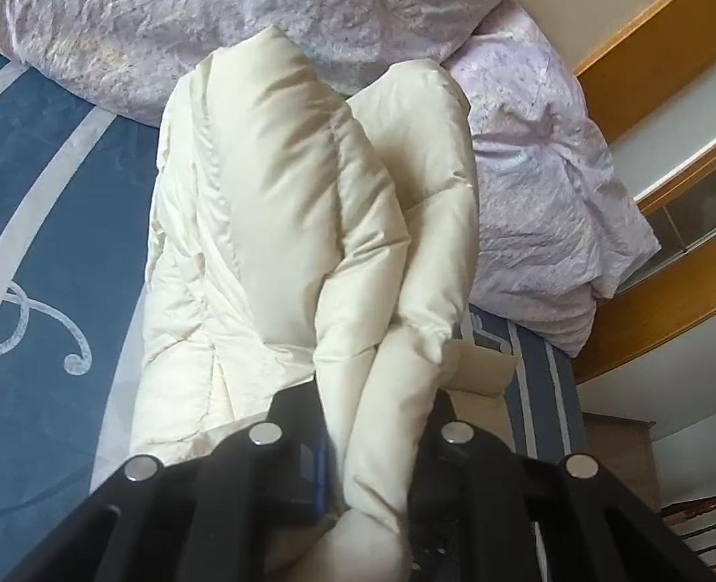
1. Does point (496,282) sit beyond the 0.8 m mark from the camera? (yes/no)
no
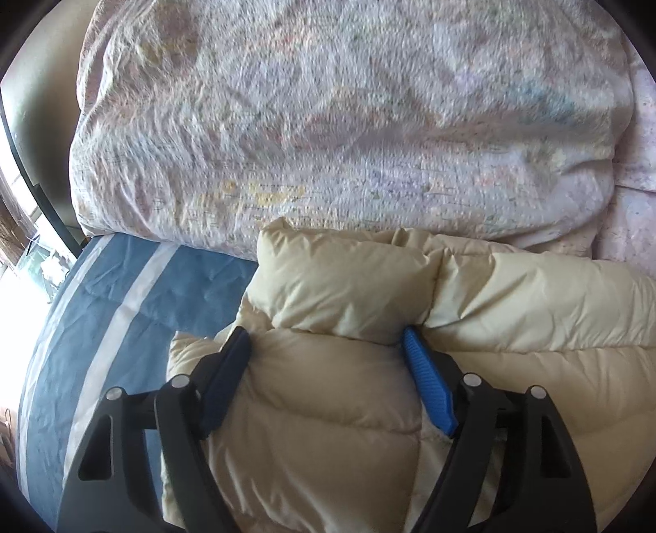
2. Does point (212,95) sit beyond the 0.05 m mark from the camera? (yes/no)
yes
